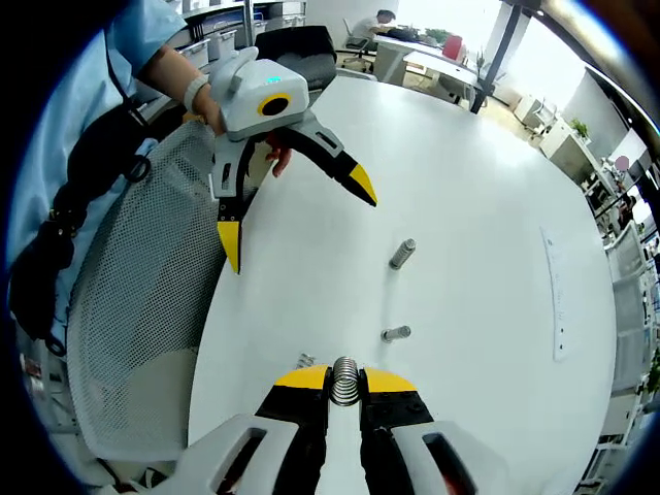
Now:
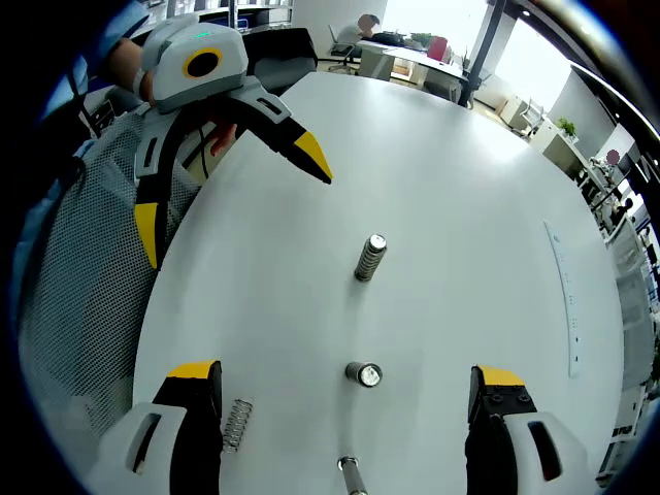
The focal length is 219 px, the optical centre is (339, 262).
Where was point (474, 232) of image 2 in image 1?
[480, 235]
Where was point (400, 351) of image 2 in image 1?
[422, 322]
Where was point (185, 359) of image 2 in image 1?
[256, 332]
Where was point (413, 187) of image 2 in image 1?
[432, 197]
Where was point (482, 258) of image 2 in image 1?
[484, 256]
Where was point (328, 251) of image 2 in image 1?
[370, 247]
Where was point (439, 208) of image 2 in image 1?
[453, 216]
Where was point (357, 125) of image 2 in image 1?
[386, 138]
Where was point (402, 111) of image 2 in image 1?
[423, 123]
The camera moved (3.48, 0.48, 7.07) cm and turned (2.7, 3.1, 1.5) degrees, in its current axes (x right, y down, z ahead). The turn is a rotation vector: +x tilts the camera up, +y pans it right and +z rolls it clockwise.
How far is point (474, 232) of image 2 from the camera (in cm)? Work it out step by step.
Same point in image 1: (480, 235)
Lens distortion: too large to triangulate
Depth: about 24.3 cm
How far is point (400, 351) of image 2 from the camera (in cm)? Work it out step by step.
Same point in image 1: (422, 322)
Lens distortion: too large to triangulate
Depth: about 17.5 cm
